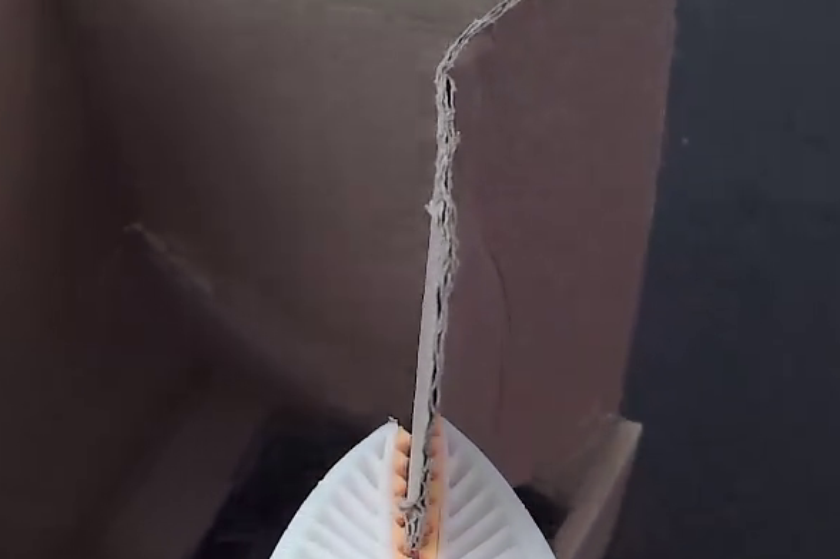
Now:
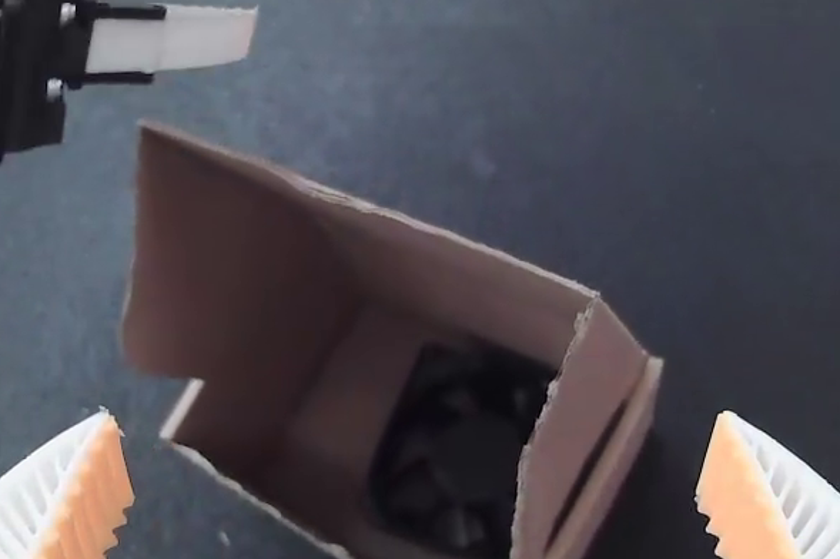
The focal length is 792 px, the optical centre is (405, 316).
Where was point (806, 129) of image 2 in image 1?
[806, 160]
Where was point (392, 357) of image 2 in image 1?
[240, 447]
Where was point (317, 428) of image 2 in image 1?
[135, 536]
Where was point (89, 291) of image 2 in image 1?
out of view
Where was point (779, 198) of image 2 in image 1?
[778, 242]
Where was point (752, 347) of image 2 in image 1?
[752, 435]
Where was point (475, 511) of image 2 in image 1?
out of view
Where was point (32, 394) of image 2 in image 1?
out of view
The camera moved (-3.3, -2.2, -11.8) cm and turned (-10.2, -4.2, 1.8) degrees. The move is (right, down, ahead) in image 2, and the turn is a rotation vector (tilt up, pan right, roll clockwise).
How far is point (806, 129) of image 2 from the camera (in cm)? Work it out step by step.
Match in image 1: (806, 160)
Lens distortion: too large to triangulate
Depth ≈ 41.3 cm
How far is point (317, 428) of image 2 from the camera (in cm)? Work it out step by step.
Match in image 1: (135, 536)
Lens distortion: too large to triangulate
Depth ≈ 40.4 cm
